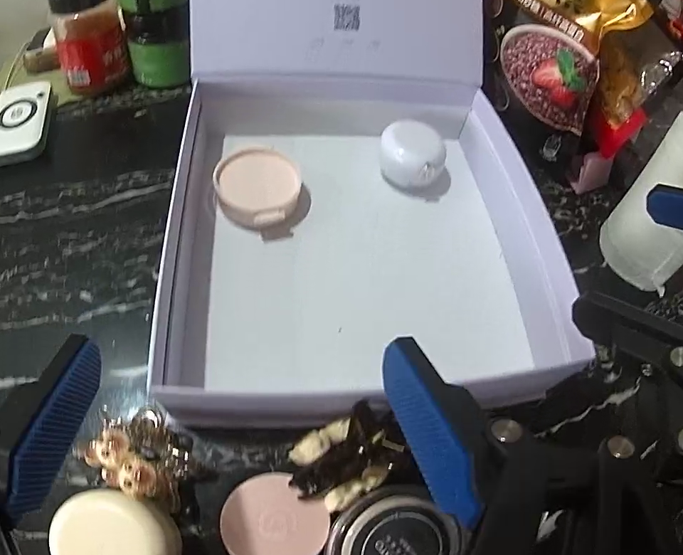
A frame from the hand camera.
Question: What depth would a depth sensor at the camera report for the spot at pixel (421,339)?
Answer: Approx. 0.260 m.

Question: distance from the spot at pixel (369,119) to the spot at pixel (537,420)?
Answer: Approx. 0.250 m.

Question: Where along the depth axis is the spot at pixel (433,238), counting from the camera?
Answer: Approx. 0.299 m.

Question: Does the spot at pixel (276,134) or the spot at pixel (211,423) sit farther from the camera?
Answer: The spot at pixel (276,134).

Question: Now find how far the spot at pixel (276,134) is from the spot at pixel (421,339).
Answer: Approx. 0.192 m.

Question: Please tell me the depth of the spot at pixel (369,119) as seen from the camera.
Answer: Approx. 0.328 m.

Question: The spot at pixel (211,423) from the spot at pixel (400,358), distance?
Answer: Approx. 0.140 m.

Question: Check which of the spot at pixel (537,420) and the spot at pixel (400,358) is farther from the camera.
Answer: The spot at pixel (537,420).

